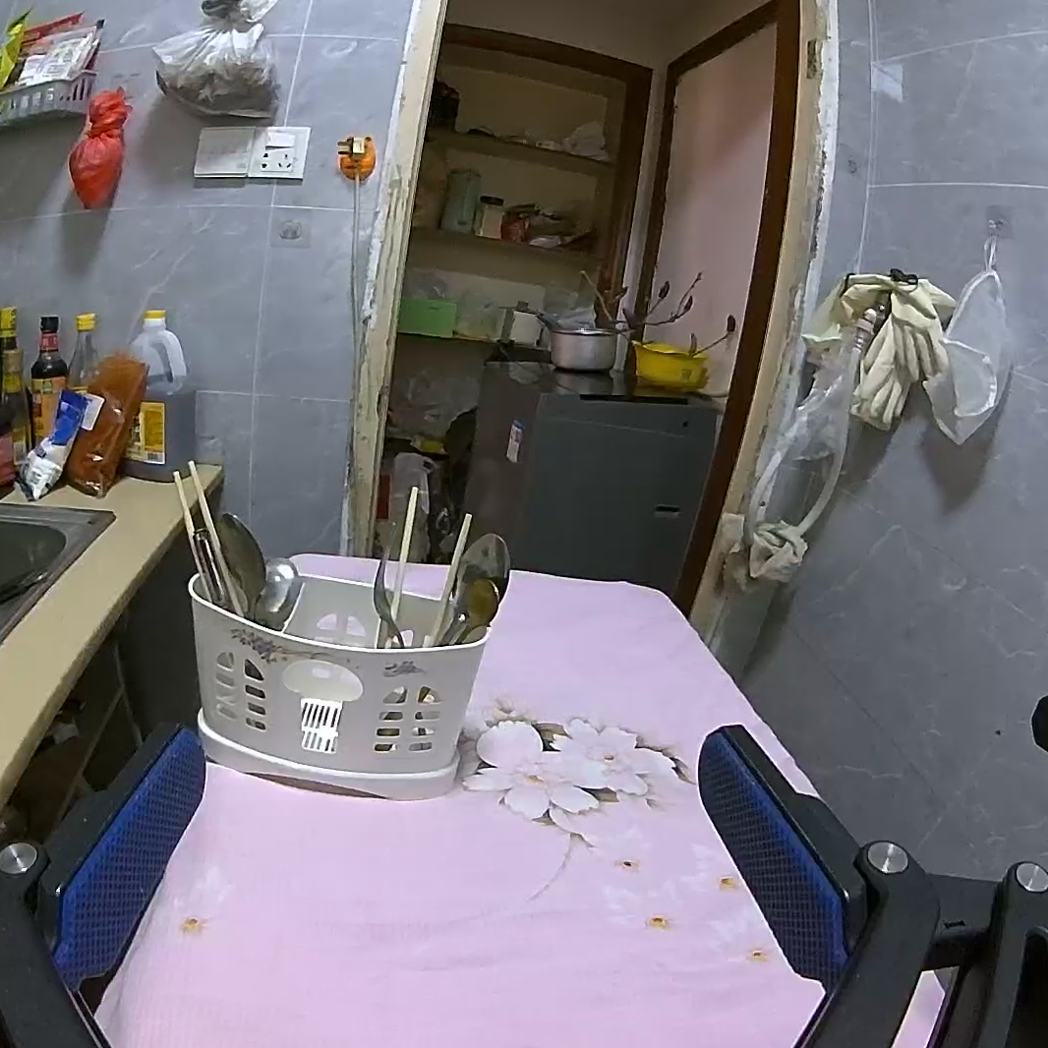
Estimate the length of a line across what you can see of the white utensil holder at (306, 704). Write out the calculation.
True span ≈ 17.4 cm
Opposite edges: (197, 657), (466, 706)
Span in pixels = √((466 − 197)² + (706 − 657)²) = 273 px
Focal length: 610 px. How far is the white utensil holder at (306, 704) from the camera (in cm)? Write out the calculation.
Depth = focal length × true span / span in pixels = 610 × 17.4 / 273 = 38.9 cm
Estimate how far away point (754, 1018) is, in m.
0.239
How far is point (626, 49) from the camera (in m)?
1.571
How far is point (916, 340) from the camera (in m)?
0.672
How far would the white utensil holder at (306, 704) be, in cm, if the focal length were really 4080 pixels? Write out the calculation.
Depth = focal length × true span / span in pixels = 4080 × 17.4 / 273 = 260.0 cm
